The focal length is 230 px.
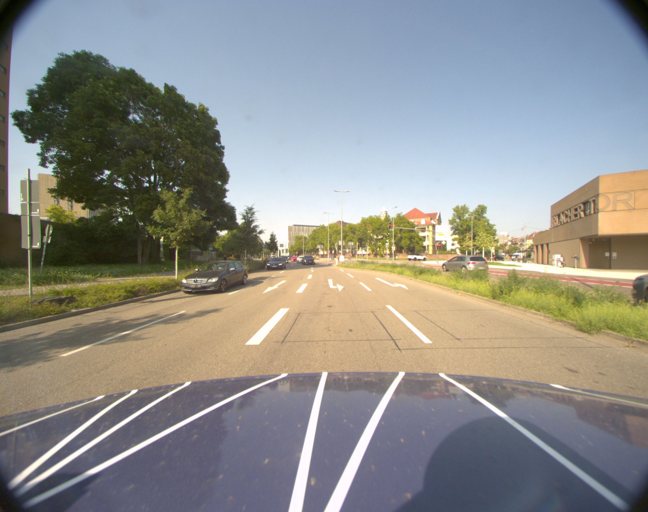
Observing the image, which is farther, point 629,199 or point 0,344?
point 629,199

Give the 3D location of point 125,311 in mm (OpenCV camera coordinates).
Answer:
(-6736, 1775, 7688)

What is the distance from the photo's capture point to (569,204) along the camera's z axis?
76.5 ft

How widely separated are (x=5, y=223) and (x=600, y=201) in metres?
48.5

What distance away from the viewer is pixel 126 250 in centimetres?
2947

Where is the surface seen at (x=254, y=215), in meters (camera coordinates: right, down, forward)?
(-7.29, -4.44, 23.61)

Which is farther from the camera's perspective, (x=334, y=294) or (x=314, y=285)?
(x=314, y=285)

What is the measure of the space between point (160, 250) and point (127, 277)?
13.8 meters

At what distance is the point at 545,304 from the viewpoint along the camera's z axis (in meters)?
5.04

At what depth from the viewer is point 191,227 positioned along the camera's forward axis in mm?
12102

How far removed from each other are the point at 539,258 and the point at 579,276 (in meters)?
22.1

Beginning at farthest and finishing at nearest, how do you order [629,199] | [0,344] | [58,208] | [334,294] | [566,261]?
[58,208] → [566,261] → [629,199] → [334,294] → [0,344]

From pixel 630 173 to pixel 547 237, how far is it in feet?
48.9

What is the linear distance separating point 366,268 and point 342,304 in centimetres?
1438

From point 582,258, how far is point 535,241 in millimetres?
17737

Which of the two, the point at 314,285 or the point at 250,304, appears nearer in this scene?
the point at 250,304

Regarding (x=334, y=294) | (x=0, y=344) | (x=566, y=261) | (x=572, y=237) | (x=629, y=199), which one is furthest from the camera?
(x=566, y=261)

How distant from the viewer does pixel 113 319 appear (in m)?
6.60

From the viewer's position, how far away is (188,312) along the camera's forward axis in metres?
7.28

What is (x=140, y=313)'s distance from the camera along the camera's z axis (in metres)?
7.31

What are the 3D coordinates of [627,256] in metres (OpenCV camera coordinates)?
(25.87, -0.22, 19.46)

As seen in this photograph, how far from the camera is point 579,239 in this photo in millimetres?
21113

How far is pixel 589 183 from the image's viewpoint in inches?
758
